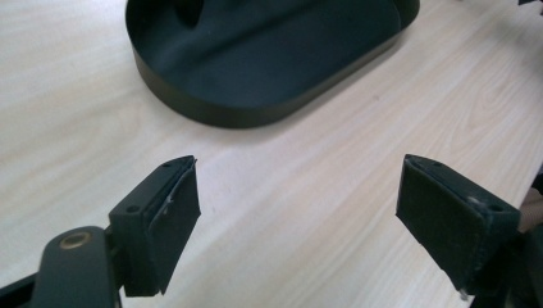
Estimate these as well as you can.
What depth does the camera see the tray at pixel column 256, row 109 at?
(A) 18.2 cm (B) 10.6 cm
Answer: (A) 18.2 cm
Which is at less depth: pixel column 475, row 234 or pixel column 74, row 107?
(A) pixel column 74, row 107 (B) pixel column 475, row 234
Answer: (B) pixel column 475, row 234
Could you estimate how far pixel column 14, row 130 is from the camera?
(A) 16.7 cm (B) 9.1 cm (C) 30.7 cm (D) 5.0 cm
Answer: (A) 16.7 cm
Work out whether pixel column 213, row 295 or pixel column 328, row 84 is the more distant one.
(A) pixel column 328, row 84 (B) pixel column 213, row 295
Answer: (A) pixel column 328, row 84
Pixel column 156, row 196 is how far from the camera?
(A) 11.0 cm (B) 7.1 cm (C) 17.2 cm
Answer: (B) 7.1 cm
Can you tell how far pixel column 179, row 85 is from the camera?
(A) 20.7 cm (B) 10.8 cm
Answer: (A) 20.7 cm
